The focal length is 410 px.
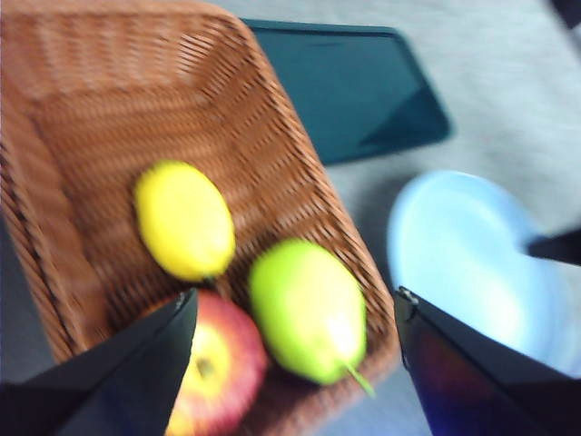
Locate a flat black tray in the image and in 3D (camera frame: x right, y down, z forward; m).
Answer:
(344, 85), at (0.050, -0.142, 0.440)

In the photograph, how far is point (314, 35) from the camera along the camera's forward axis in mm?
449

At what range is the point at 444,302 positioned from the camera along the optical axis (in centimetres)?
39.6

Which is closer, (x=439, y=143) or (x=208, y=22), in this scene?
(x=208, y=22)

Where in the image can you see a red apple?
(212, 364)

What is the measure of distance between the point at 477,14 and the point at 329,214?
553mm

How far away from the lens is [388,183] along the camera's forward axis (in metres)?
0.421

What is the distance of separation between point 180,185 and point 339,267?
4.36 inches

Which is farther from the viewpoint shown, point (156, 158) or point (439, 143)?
point (439, 143)

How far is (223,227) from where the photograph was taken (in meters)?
0.256

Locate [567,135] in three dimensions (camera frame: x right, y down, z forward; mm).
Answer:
(423, -130, 647)

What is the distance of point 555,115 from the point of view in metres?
0.652

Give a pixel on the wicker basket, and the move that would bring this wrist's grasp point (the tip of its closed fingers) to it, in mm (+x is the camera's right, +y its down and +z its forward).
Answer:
(118, 108), offset (-133, -109, 176)

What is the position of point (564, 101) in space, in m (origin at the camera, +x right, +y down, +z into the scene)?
(0.444, -0.196, 0.689)

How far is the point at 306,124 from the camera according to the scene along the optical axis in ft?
1.292

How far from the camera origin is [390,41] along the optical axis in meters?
0.512

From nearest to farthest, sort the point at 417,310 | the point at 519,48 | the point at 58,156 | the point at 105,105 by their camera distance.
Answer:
the point at 417,310 < the point at 58,156 < the point at 105,105 < the point at 519,48

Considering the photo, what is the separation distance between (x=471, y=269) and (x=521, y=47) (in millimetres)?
471

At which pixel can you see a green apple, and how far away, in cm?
(309,309), 23.8 cm

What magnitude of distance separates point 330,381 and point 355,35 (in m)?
0.395

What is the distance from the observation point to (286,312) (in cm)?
23.9

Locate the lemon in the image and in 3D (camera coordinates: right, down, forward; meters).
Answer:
(185, 220), at (-0.066, 0.001, 0.245)
